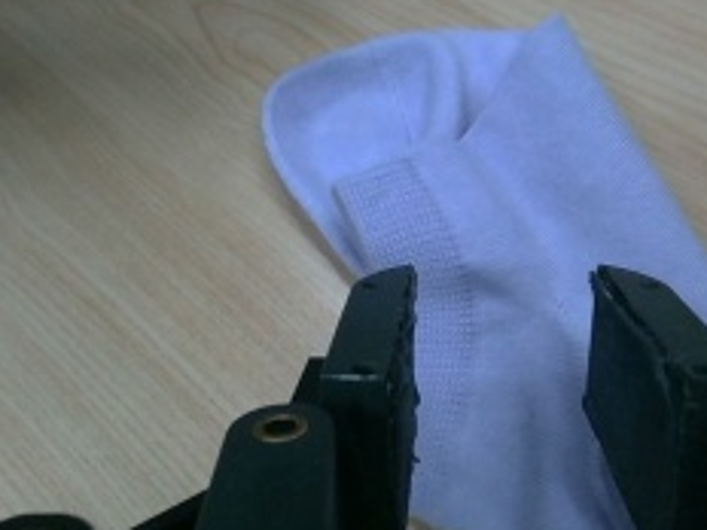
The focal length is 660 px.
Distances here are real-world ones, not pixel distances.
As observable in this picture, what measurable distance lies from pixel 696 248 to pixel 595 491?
0.05 metres

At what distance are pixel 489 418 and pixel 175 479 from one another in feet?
0.21

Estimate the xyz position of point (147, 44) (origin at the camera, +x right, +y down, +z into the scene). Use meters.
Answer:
(-0.057, -0.063, 0.199)

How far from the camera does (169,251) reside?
0.16m

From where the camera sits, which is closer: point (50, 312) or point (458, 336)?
point (458, 336)

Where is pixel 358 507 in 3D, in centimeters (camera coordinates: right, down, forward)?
(0.1, 2.8, 7.5)

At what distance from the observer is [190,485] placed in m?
0.14

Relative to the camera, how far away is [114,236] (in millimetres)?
168

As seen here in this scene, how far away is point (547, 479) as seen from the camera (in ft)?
0.39

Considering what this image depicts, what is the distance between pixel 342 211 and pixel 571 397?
0.06m

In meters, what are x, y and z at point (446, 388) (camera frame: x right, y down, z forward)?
(0.017, 0.023, 0.121)

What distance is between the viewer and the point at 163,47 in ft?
0.65

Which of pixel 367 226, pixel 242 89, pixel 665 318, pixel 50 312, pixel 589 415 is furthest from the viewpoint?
pixel 242 89

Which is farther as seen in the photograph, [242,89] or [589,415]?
[242,89]

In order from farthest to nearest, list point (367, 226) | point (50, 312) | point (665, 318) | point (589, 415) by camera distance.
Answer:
point (50, 312) → point (367, 226) → point (589, 415) → point (665, 318)

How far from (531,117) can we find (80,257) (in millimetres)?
110

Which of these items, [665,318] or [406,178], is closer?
[665,318]

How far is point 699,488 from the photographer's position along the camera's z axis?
0.07m

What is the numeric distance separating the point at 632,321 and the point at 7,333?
0.14m

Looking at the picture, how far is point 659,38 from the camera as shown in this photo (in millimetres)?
168

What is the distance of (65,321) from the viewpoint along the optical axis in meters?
0.16

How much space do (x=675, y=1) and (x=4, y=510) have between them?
0.20m

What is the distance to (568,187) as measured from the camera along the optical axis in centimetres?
13.8
